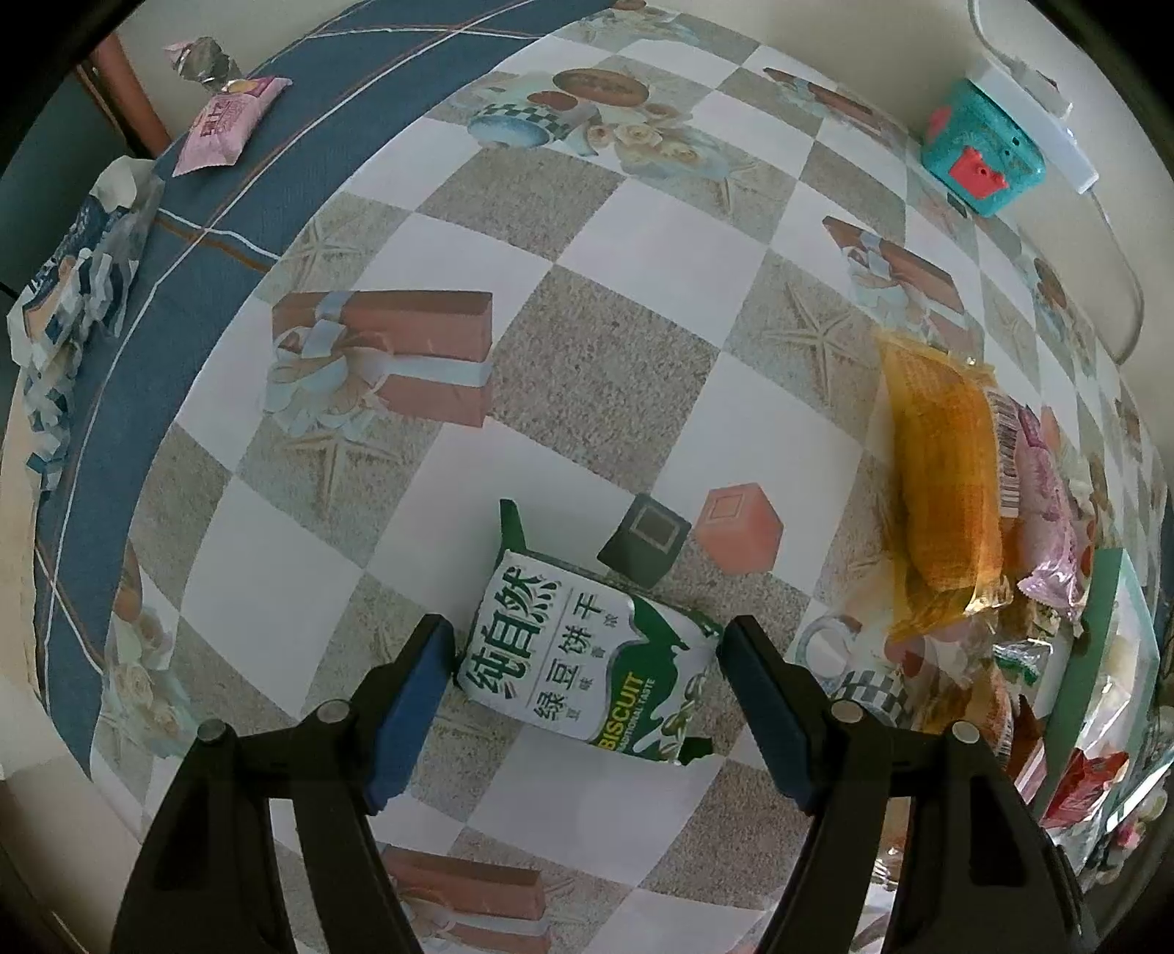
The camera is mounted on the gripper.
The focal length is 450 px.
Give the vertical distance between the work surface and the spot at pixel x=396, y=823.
0.0 centimeters
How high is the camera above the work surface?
13.4 centimeters
